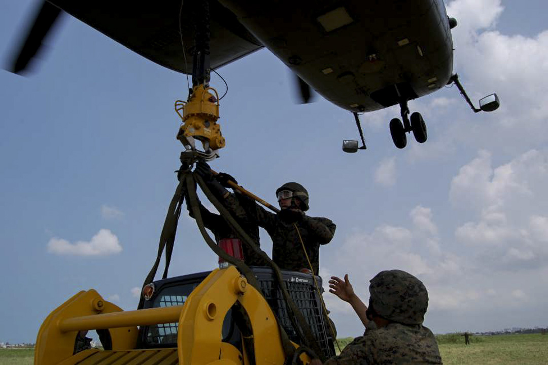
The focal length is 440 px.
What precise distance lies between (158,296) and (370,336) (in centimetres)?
157

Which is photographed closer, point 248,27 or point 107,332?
point 107,332

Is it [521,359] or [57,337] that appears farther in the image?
[521,359]

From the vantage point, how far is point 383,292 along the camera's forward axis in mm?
2877

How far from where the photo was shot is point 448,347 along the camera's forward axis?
1805 centimetres

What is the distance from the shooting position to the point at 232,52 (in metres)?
9.95

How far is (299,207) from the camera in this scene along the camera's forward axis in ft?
14.6

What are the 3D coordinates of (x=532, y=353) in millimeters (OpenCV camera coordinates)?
(8361, 5517, 14211)

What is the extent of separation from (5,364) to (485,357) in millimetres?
14746

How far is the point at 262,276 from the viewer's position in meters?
3.07

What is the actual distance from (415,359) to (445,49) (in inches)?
337

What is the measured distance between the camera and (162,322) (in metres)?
2.36

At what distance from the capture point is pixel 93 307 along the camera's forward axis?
3.36 meters

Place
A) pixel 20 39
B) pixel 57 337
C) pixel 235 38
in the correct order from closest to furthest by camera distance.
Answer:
pixel 57 337, pixel 20 39, pixel 235 38

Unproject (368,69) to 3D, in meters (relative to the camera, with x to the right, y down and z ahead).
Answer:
(2.05, -2.43, 9.48)

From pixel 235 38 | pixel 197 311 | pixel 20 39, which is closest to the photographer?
pixel 197 311

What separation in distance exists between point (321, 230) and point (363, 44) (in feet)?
17.8

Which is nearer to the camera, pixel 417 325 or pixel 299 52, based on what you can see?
pixel 417 325

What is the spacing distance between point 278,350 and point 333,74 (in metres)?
7.90

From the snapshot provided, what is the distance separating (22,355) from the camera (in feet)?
53.4

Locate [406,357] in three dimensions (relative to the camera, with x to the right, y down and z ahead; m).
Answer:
(0.79, 1.03, 2.60)

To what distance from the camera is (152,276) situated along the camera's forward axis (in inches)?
136

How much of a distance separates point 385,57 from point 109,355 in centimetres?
792
